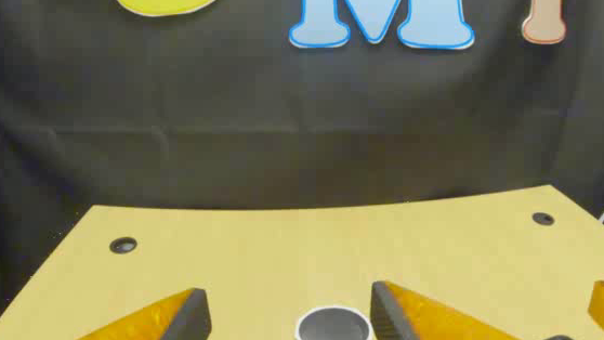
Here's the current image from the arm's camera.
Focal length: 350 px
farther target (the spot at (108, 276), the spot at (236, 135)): the spot at (236, 135)
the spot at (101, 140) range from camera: 31.7 inches
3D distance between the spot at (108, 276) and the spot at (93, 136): 18.8 inches
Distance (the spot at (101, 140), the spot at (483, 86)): 38.4 inches
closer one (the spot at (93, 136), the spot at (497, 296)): the spot at (497, 296)
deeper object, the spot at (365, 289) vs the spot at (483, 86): the spot at (483, 86)
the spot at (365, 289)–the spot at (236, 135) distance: 19.2 inches
